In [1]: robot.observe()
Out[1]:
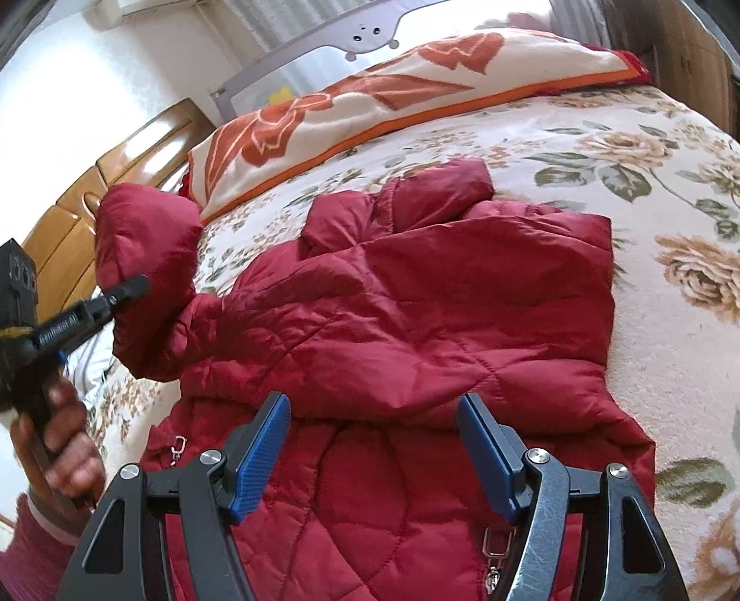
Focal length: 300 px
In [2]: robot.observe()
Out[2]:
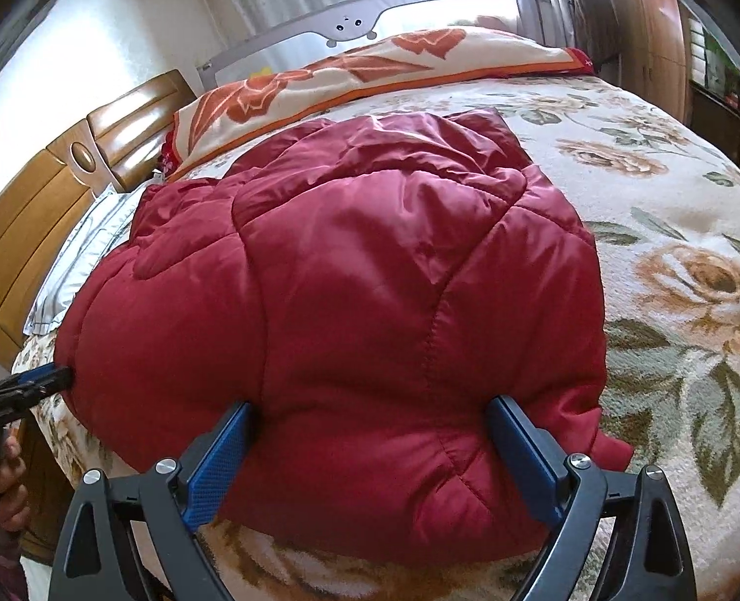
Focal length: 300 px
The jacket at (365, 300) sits eleven centimetres from the camera.
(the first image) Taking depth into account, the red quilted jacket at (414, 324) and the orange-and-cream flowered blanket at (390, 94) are sixty-nine centimetres apart.
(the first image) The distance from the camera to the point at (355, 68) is one hundred five centimetres.
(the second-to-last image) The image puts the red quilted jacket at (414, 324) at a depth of twenty-one centimetres.
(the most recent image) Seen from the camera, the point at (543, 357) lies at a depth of ten centimetres.
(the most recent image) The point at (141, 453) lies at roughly eleven centimetres from the camera.
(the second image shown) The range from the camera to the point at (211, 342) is eleven centimetres.
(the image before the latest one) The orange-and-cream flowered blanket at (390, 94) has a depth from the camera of sixty-four centimetres.
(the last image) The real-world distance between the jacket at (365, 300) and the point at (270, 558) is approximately fourteen centimetres.
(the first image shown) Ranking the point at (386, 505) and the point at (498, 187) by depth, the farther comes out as the point at (498, 187).
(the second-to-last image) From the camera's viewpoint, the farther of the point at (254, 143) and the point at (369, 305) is the point at (254, 143).
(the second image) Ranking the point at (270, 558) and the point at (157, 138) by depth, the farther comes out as the point at (157, 138).
